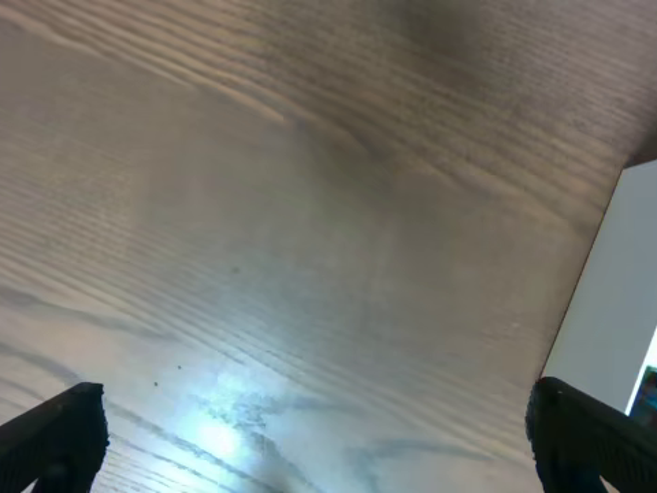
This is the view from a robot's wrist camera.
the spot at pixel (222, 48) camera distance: 0.333 meters
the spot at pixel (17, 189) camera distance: 0.322 meters
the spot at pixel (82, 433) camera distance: 0.086 meters
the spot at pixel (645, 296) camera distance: 0.267 meters
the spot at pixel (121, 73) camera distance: 0.328 meters
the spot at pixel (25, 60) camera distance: 0.325 meters
